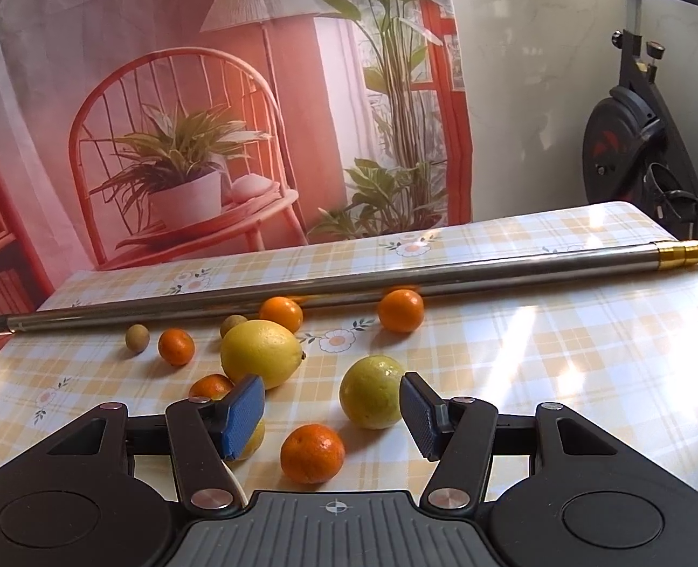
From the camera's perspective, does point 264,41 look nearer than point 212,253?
Yes

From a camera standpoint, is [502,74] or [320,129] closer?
[320,129]

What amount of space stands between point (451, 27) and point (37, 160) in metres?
0.947

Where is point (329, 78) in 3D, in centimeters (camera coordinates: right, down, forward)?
(-3.7, -41.5, 74.2)

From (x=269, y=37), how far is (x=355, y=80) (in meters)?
0.208

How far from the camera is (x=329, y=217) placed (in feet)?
2.922

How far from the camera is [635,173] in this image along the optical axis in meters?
0.878

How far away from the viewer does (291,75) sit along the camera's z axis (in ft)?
2.301

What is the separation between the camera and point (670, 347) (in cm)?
24.8

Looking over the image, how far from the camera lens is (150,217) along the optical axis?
0.681m

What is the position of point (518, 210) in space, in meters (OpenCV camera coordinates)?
(0.645, -0.276, 1.415)

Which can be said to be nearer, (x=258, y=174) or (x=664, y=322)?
(x=664, y=322)

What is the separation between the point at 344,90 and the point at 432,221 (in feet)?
1.339

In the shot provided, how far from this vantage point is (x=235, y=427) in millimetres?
98

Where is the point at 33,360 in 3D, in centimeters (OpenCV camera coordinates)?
(-40.2, 9.9, 39.2)

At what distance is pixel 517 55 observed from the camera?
112.6cm

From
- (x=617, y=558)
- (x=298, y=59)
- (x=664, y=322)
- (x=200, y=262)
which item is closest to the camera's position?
(x=617, y=558)

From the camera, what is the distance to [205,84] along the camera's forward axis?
626 mm

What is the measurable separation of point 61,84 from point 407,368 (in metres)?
0.693

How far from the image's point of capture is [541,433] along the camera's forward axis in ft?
0.248

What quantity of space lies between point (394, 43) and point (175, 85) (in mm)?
476

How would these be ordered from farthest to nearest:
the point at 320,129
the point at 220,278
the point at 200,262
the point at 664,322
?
the point at 320,129, the point at 200,262, the point at 220,278, the point at 664,322

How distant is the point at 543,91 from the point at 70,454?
1523 millimetres
